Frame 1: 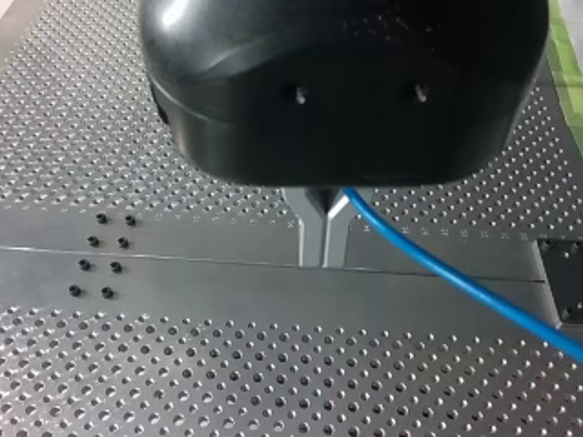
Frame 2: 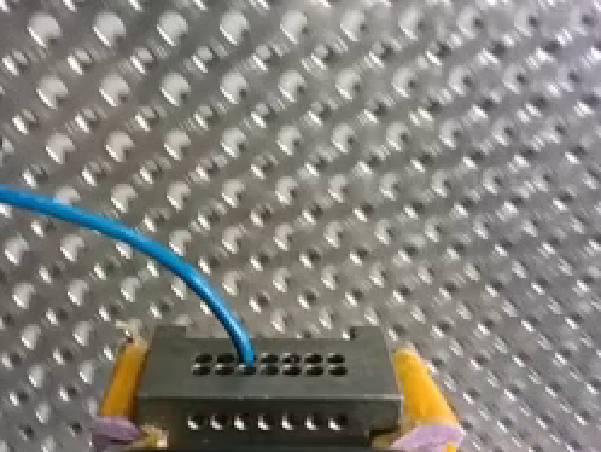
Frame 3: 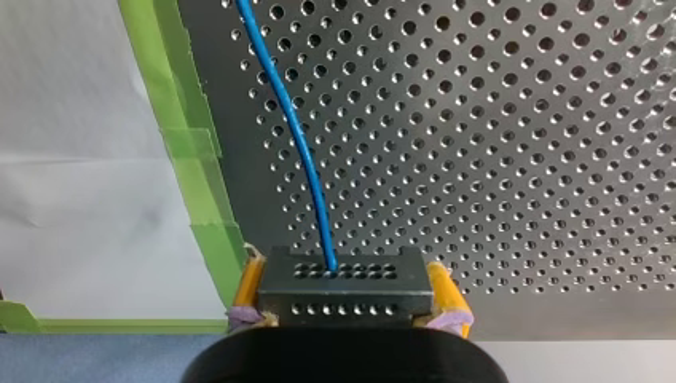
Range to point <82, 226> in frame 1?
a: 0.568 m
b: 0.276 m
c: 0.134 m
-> a: 0.568 m
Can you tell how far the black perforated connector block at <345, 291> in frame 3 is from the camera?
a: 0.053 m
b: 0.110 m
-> b: 0.110 m
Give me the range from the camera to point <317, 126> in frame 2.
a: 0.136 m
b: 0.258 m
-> b: 0.258 m
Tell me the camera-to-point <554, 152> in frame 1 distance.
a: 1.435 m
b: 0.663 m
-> b: 0.663 m
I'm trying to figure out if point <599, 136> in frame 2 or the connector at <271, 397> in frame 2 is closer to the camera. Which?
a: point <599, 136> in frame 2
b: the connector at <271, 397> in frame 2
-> b: the connector at <271, 397> in frame 2
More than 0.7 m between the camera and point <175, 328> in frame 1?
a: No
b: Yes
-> a: No
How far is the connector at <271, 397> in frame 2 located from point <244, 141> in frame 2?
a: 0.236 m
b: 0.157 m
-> b: 0.157 m
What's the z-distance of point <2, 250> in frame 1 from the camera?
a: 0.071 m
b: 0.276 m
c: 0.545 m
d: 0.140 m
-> c: 0.545 m
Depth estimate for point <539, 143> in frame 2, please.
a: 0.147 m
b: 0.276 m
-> b: 0.276 m
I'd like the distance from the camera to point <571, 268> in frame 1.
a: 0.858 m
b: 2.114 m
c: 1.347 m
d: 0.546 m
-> d: 0.546 m
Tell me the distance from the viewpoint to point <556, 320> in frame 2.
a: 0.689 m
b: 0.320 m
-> b: 0.320 m
